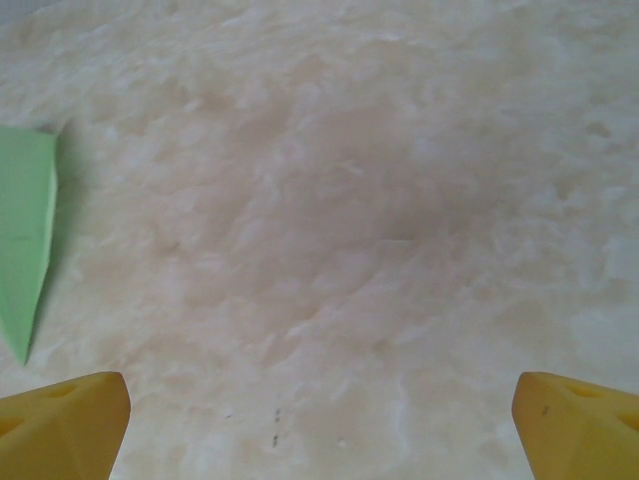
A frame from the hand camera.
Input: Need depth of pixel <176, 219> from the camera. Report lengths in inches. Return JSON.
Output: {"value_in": 11.9}
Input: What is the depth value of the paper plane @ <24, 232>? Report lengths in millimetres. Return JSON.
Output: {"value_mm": 333}
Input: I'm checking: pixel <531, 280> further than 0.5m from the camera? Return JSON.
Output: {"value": false}
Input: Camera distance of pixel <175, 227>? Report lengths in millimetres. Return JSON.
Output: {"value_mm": 300}
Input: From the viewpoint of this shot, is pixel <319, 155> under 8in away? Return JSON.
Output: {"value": false}
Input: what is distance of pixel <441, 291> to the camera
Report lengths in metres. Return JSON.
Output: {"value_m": 0.239}
